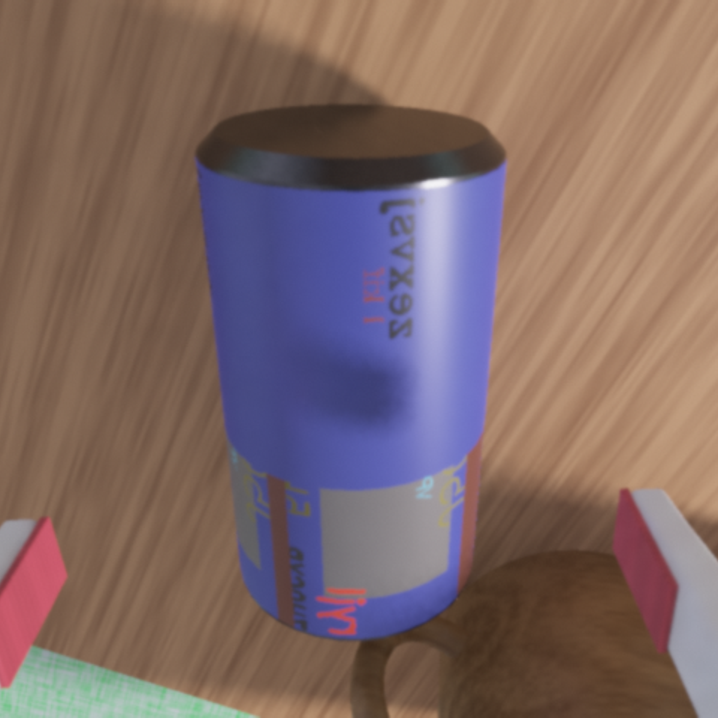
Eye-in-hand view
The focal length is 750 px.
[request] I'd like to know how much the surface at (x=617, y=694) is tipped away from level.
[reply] roughly 87°
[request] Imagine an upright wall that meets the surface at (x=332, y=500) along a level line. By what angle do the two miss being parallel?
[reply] roughly 85°
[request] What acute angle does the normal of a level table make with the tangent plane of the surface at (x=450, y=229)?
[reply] roughly 50°
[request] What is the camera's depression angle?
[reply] roughly 62°
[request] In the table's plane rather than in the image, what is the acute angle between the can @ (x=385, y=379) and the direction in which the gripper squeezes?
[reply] roughly 87°
